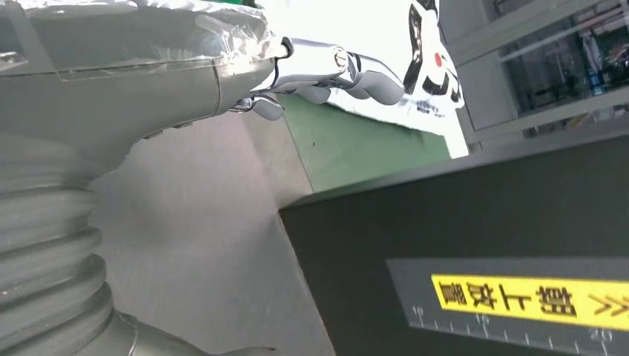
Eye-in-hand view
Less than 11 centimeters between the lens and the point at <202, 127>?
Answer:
No
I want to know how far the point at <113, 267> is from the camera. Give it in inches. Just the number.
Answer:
6.9
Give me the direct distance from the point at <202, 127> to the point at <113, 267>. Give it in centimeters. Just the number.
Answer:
10.6
